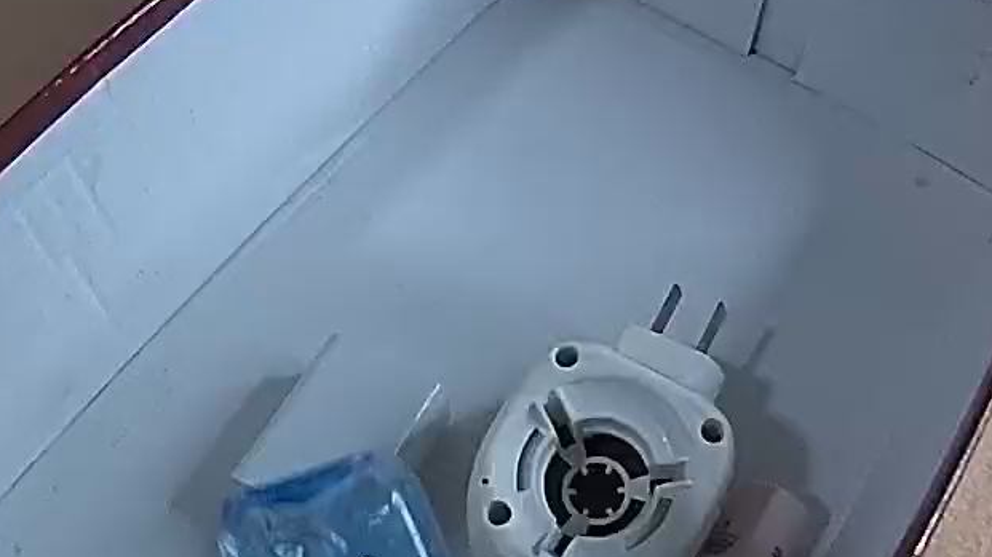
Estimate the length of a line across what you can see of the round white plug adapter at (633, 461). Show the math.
Physical size ≈ 5.0 cm
Edges: (523, 382), (715, 520)
Apparent size = √((715 - 523)² + (520 - 382)²) = 236 px
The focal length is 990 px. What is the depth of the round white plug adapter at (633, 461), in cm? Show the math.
Distance from the camera = focal length · physical size / apparent size = 990 · 5.0 / 236 = 21.0 cm
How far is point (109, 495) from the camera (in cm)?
26.3
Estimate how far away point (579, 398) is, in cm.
20.6
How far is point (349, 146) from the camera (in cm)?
30.7
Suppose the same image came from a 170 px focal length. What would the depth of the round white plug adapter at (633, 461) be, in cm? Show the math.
Distance from the camera = focal length · physical size / apparent size = 170 · 5.0 / 236 = 3.6 cm
